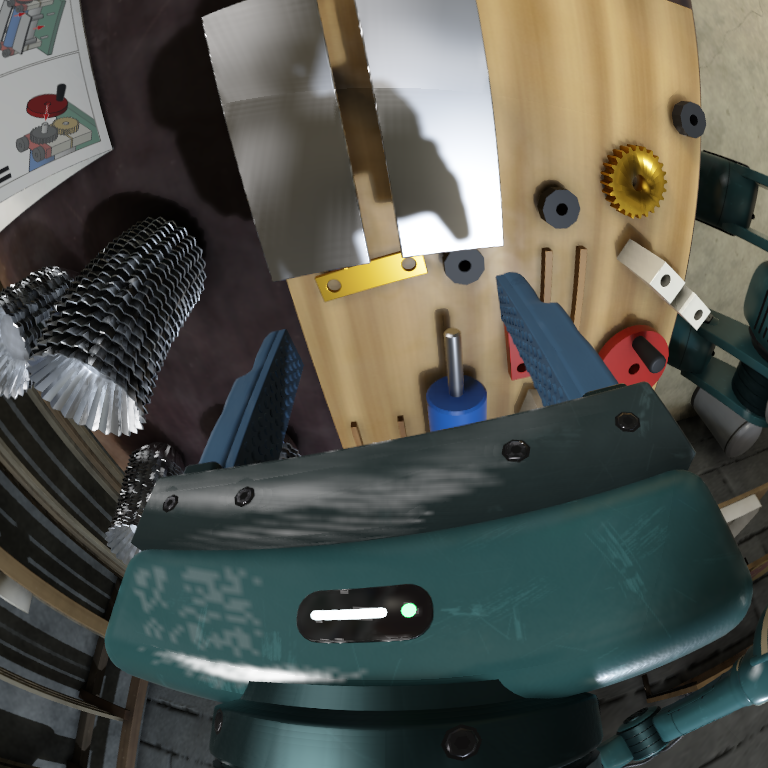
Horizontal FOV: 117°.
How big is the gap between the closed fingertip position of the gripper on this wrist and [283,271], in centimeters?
7.6

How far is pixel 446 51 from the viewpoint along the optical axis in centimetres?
11.9

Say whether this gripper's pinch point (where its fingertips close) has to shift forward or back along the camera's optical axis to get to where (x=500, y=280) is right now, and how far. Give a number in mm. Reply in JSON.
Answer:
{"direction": "back", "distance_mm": 18}

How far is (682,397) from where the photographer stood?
148.3 centimetres

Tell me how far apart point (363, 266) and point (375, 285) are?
0.02 metres

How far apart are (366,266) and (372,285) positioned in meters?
0.01

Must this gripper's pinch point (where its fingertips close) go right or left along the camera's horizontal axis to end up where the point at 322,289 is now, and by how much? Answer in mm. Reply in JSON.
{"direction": "left", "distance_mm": 47}

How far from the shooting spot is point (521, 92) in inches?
6.81

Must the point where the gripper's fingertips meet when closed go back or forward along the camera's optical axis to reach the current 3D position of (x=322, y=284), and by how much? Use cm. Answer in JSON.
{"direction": "forward", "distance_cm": 10.4}

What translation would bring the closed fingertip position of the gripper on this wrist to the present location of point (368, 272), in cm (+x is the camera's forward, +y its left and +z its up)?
(9.9, 1.4, 5.1)

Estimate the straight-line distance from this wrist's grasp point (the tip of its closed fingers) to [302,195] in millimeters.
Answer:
79

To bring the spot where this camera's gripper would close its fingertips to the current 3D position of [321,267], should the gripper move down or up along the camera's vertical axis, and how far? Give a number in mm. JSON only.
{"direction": "up", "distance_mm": 35}

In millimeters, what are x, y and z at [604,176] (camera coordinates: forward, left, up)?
(202, -152, 143)

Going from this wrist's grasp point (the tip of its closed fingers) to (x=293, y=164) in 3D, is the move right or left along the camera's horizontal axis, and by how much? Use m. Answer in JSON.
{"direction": "left", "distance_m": 0.046}

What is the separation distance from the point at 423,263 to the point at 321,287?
7.2 cm

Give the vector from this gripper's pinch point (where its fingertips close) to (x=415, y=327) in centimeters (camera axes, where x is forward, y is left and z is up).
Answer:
(13.1, -2.0, 1.7)

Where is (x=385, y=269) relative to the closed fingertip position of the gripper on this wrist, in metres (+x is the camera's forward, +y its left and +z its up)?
(0.097, 0.003, 0.052)

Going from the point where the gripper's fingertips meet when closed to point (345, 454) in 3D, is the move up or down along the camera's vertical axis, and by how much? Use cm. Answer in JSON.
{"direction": "down", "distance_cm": 3.8}

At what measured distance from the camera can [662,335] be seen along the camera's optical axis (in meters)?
0.28

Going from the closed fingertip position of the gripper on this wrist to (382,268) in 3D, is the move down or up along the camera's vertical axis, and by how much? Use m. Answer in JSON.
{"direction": "up", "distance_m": 0.053}
